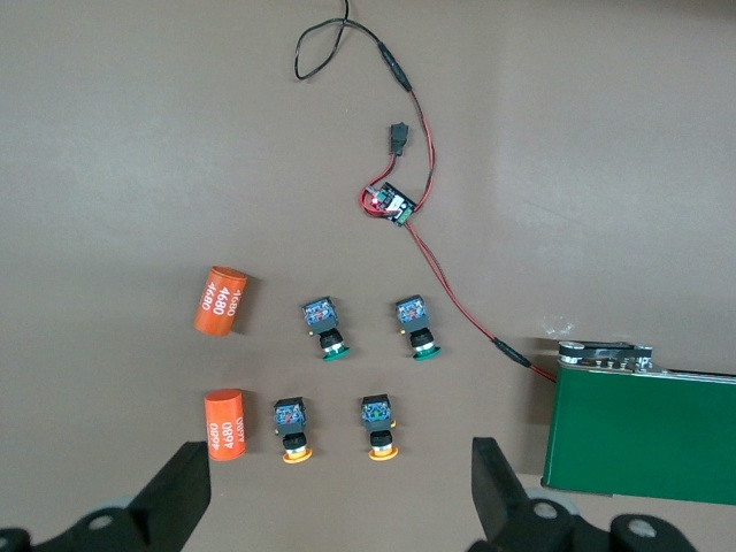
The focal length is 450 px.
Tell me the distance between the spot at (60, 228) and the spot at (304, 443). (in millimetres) about 429 millimeters
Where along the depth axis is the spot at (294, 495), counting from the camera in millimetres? about 617 millimeters
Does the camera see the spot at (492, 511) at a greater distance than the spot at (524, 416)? nope
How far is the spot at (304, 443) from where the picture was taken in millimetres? about 586 millimeters
